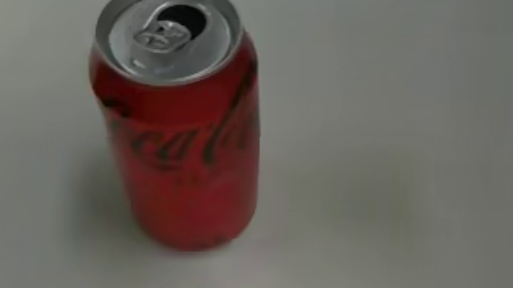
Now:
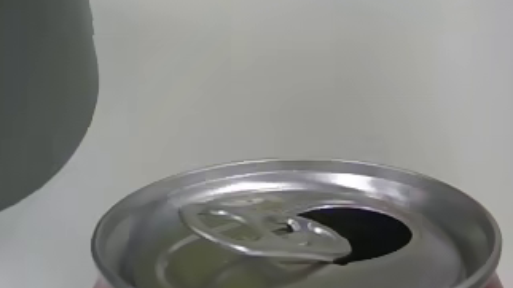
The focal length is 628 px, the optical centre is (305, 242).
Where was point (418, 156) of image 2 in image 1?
hidden
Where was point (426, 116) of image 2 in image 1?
hidden
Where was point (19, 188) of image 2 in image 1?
out of view
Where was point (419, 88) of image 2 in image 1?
hidden
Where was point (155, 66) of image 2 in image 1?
out of view
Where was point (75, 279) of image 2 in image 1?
out of view
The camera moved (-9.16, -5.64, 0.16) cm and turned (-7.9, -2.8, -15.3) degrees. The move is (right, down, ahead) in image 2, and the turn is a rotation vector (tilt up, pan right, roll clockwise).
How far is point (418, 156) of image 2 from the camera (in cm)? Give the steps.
In image 1: hidden, so can't triangulate
Depth ≈ 34.4 cm
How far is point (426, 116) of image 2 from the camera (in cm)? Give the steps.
In image 1: hidden, so can't triangulate
Depth ≈ 35.3 cm
